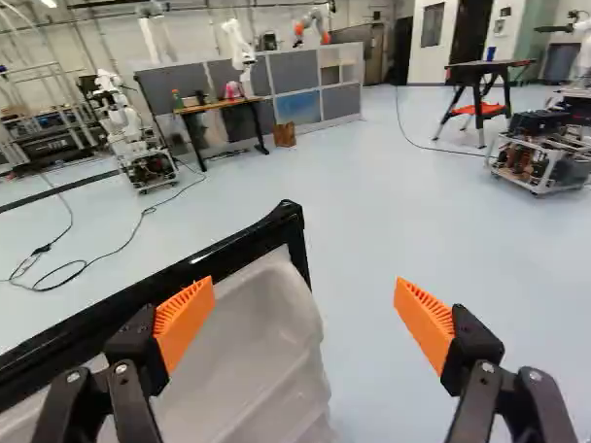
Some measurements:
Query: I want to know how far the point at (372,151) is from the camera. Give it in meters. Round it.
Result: 3.0 meters.
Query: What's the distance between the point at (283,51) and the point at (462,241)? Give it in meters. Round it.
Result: 3.6 meters.
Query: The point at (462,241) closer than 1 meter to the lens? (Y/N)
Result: N.
